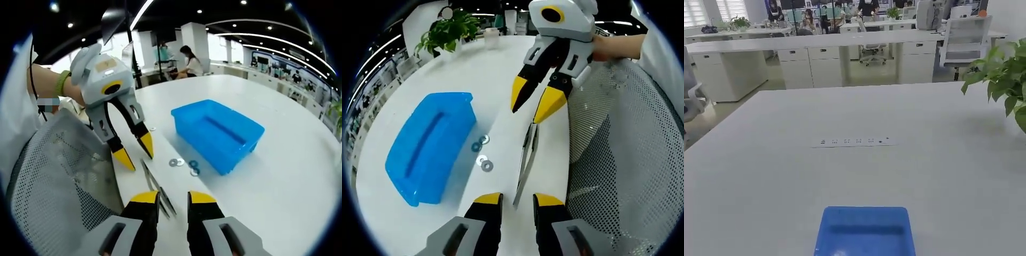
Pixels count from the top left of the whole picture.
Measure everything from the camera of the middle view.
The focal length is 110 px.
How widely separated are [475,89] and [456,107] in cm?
9.6

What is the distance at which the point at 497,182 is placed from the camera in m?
0.133

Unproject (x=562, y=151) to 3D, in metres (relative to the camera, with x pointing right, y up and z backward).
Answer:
(0.063, -0.018, -0.156)

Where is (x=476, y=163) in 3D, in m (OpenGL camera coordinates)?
(-0.059, -0.034, -0.146)

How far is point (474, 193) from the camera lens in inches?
4.88

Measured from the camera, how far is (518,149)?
15.9 centimetres

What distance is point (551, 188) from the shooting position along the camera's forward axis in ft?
0.421

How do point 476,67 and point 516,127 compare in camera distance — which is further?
point 476,67

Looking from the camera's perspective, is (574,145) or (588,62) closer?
(588,62)

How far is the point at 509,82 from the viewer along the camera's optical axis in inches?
10.01

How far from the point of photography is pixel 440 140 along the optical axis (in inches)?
4.18

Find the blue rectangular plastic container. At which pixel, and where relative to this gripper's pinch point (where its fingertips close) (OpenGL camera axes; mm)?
(454, 149), offset (-95, 43, -25)

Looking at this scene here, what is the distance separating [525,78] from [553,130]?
92mm

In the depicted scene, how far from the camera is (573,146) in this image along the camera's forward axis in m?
0.177

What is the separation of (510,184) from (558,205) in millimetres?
71

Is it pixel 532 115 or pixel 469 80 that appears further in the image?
pixel 469 80

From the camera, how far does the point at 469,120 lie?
16.3 centimetres

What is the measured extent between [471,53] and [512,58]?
0.343 metres
